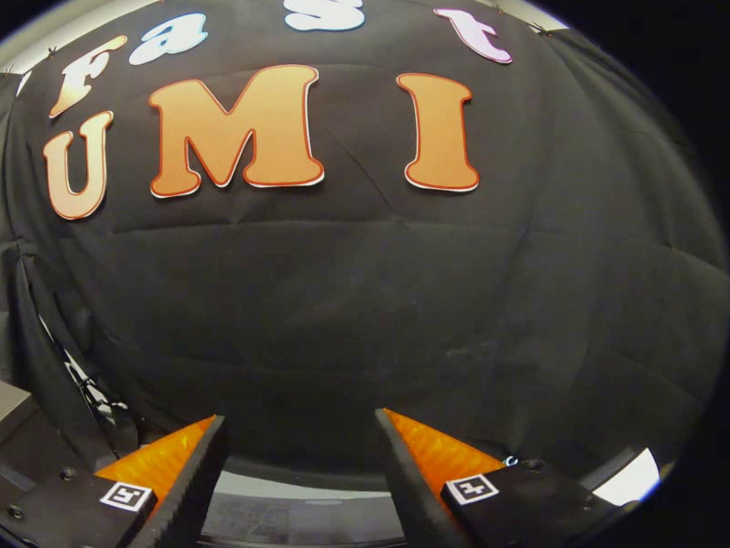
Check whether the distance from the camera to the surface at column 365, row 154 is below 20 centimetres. nope
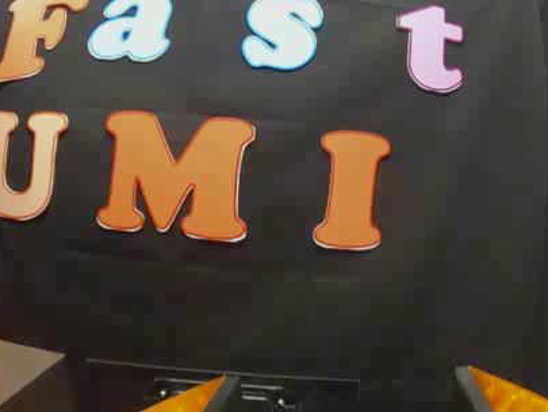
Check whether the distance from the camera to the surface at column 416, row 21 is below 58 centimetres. nope
